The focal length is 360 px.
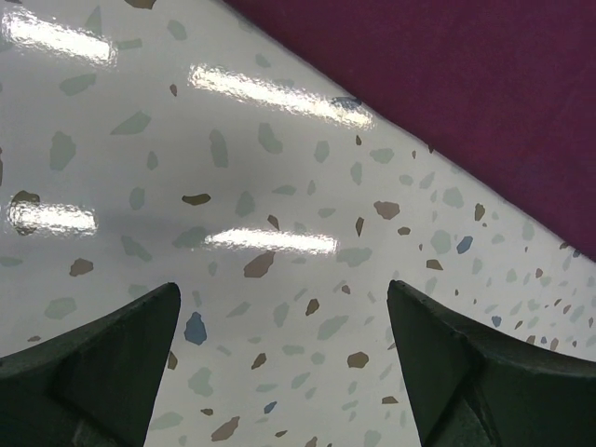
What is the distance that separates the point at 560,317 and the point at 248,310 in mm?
315

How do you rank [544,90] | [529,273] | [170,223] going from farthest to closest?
[529,273] → [544,90] → [170,223]

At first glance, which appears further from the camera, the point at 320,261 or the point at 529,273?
the point at 529,273

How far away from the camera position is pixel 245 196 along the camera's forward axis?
198 mm

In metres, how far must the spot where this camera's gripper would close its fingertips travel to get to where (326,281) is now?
0.090

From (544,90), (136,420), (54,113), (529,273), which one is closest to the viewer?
(136,420)

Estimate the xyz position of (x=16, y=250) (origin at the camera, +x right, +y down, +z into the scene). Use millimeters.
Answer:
(-132, 11, 165)

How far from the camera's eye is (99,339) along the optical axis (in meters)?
0.089

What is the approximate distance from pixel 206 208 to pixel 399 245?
0.432ft

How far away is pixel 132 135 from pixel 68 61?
0.037m

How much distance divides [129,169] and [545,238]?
1.053 feet

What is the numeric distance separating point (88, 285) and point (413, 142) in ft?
0.662

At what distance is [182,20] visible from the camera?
16.3 cm

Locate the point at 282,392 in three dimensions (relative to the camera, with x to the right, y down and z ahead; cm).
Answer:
(-1.5, 11.4, 24.8)

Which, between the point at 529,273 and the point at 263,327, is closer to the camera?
the point at 263,327

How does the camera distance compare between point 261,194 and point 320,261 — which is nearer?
point 261,194

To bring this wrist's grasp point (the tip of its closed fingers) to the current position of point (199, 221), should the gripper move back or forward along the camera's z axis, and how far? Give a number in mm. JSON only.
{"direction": "forward", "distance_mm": 44}

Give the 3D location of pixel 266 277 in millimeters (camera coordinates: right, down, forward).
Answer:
(-22, 31, 218)

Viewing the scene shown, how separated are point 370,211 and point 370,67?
0.085m

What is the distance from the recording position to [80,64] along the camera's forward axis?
0.504ft

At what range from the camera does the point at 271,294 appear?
222 mm

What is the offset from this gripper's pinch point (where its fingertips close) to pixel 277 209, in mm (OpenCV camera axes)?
(-7, -34, 59)

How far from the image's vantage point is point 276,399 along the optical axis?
0.814ft

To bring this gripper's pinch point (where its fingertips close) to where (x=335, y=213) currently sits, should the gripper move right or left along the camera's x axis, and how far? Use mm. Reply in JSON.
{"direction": "right", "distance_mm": 27}

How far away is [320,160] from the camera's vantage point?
20.9 cm

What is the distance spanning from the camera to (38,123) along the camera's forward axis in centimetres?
15.4

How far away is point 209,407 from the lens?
22.9 centimetres
